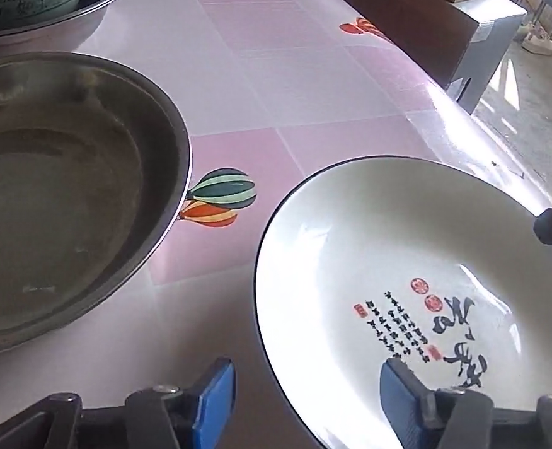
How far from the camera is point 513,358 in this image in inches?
8.40

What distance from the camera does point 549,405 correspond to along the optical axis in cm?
7.9

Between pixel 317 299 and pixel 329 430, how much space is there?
6.6cm

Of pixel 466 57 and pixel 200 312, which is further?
pixel 466 57

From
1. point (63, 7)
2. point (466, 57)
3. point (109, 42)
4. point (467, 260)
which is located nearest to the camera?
point (467, 260)

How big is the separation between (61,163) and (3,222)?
49 mm

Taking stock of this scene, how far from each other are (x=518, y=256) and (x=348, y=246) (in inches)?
3.99

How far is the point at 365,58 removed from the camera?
0.391 metres

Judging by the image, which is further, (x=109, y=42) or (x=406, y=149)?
(x=109, y=42)

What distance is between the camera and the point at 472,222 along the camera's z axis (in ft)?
0.816

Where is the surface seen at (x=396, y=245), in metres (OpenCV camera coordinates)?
(0.063, 0.011, 0.240)

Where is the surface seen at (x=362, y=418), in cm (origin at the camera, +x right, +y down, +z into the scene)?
(3.4, 7.6, 17.2)

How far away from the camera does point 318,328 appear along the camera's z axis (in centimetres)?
19.7

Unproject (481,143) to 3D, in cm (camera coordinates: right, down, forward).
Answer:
(15.8, -6.5, 33.7)

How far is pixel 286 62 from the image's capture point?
363mm

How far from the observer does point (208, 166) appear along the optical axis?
26.9 centimetres

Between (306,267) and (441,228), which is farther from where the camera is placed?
(441,228)

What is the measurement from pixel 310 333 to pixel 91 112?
0.577 feet

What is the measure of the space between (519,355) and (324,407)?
122 mm

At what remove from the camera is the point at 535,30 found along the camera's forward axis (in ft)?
6.596

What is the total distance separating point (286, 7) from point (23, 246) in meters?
0.354

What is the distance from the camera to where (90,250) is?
0.697 ft

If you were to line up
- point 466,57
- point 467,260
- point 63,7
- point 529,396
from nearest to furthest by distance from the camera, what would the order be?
1. point 529,396
2. point 467,260
3. point 63,7
4. point 466,57
